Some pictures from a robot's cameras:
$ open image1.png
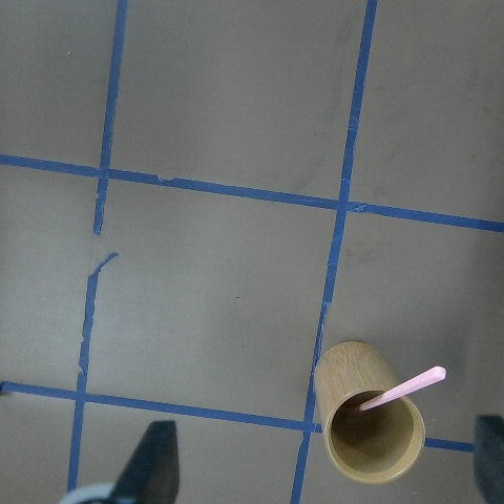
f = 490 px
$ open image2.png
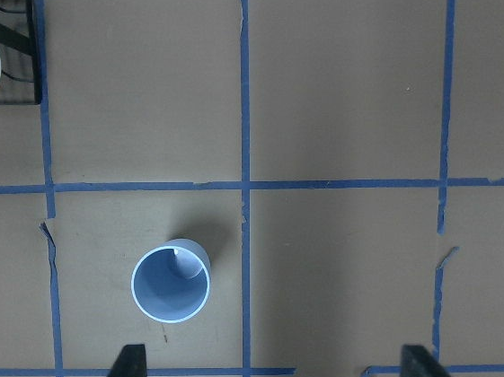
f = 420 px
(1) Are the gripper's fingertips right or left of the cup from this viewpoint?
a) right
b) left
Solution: a)
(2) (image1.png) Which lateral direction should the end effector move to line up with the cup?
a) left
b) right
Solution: b)
